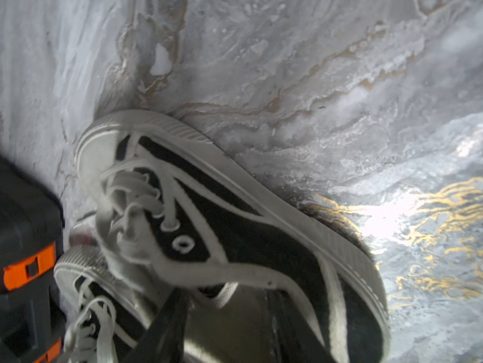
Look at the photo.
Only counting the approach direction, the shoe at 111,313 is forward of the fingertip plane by 0.056 m.
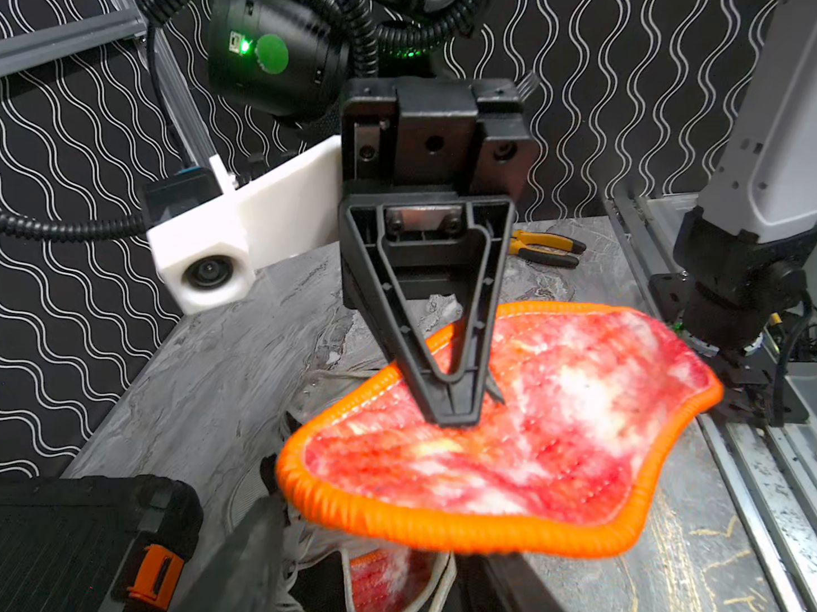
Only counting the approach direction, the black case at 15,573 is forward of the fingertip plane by 0.122 m.
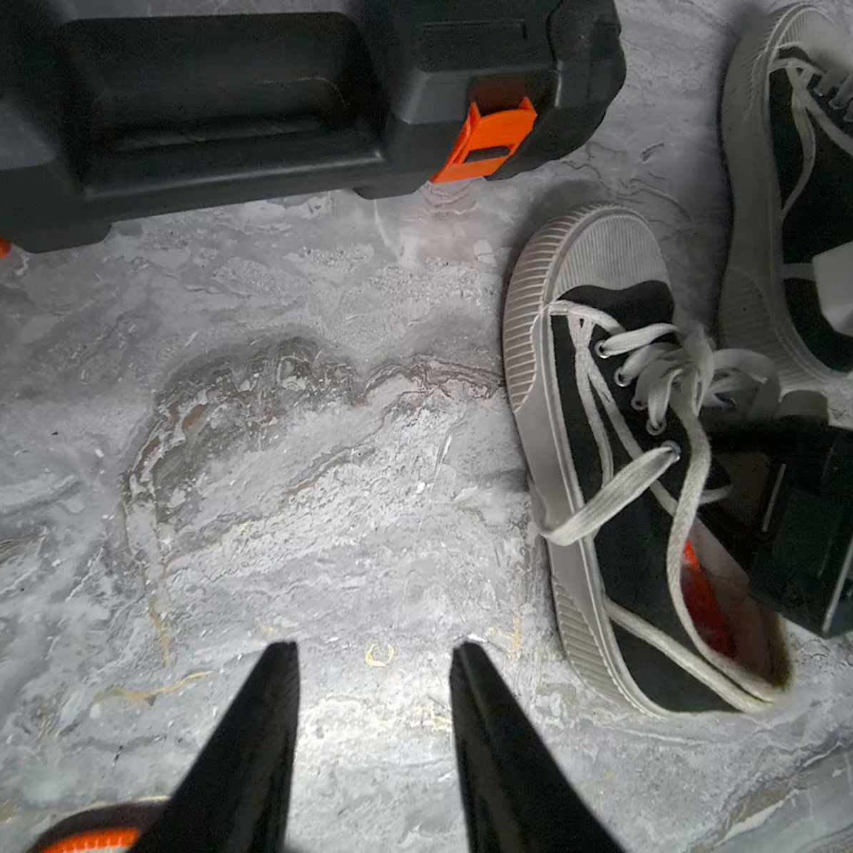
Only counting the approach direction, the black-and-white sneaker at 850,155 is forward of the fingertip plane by 0.227 m.
